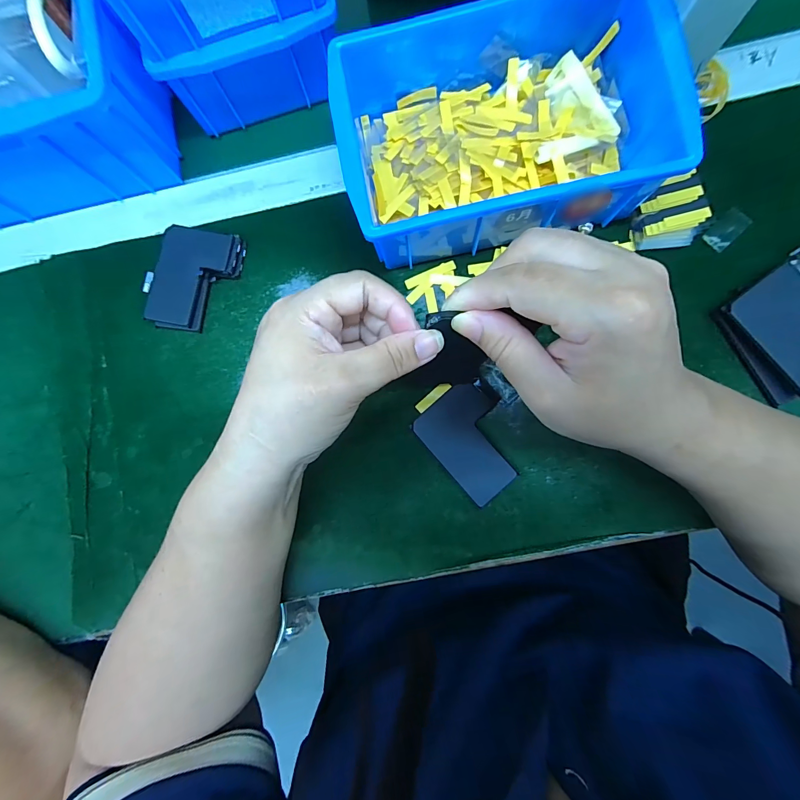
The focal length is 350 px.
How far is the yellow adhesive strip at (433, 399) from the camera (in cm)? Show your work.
Endpoints: (417, 411), (448, 384)
Actual size: about 3.0 cm
Apparent size = sqrt((448 - 417)^2 + (411 - 384)^2) = 41 px
Depth = focal length * actual size / apparent size = 350 * 3.0 / 41 = 25.6 cm
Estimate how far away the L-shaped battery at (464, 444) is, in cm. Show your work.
Endpoints: (437, 399), (510, 482)
Actual size: about 7.9 cm
Apparent size = sqrt((510 - 437)^2 + (482 - 399)^2) = 111 px
Depth = focal length * actual size / apparent size = 350 * 7.9 / 111 = 24.9 cm
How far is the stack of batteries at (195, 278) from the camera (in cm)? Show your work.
Endpoints: (201, 229), (184, 331)
Actual size: about 8.0 cm
Apparent size = sqrt((201 - 184)^2 + (331 - 229)^2) = 103 px
Depth = focal length * actual size / apparent size = 350 * 8.0 / 103 = 27.2 cm
